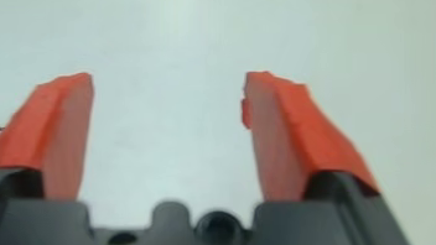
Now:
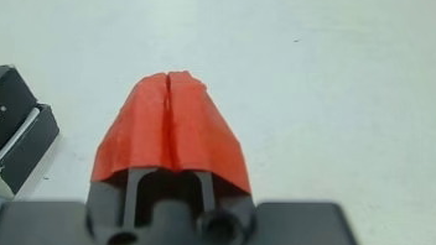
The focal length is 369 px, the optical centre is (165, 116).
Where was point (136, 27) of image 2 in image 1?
[142, 66]
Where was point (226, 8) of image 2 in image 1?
[228, 58]
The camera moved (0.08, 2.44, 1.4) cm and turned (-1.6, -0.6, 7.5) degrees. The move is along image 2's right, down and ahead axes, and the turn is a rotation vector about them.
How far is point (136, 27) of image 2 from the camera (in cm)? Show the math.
Match in image 1: (142, 66)
Lens distortion: small
Corrected for the turn = (142, 66) rotated by (1.6, 0.6, -7.5) degrees = (139, 59)
Disparity in y = 59 − 27 = 32 px
Pixels from centre = 59 − 116 = -57 px
Depth = (focal length × move down − pixels from centre × move ahead) / disparity = (369 × 2.44 − (-57) × 1.4) / 32 = (900.36 − (-79.8)) / 32 = 980.16 / 32 = 30.6 cm
